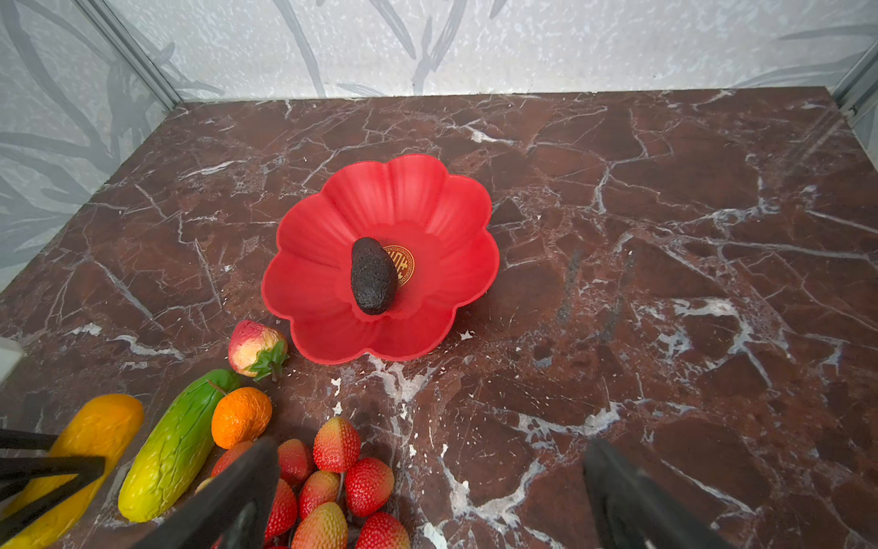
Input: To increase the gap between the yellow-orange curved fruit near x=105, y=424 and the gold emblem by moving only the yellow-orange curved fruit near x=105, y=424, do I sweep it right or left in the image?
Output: left
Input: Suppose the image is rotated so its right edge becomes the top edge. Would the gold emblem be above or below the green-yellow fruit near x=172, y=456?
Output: above
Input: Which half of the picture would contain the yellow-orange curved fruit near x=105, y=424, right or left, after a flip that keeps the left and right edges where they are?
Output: left
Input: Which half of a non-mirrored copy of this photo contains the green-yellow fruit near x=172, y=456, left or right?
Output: left
